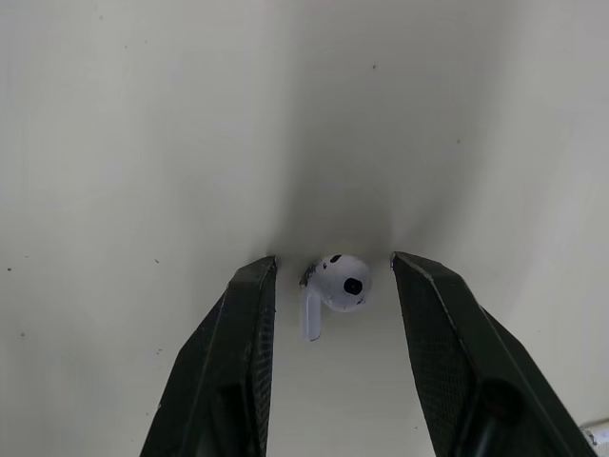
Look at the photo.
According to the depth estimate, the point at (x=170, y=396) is 0.060 meters from the camera.
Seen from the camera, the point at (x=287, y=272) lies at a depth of 0.106 meters.
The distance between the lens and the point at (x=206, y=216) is 0.100 meters.
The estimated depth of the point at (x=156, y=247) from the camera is 0.102 meters.
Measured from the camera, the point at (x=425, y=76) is 0.088 meters away.
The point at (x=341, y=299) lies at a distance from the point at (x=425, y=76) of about 0.058 meters.
